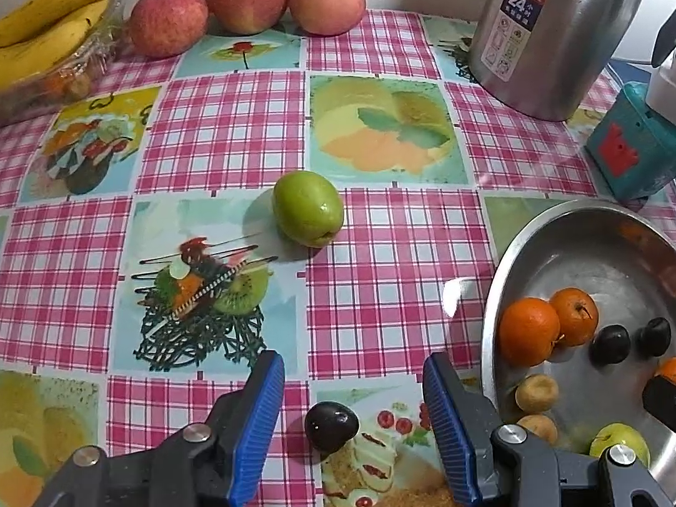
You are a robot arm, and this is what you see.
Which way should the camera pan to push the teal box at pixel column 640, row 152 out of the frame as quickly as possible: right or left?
left
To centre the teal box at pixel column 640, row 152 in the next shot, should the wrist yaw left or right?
right
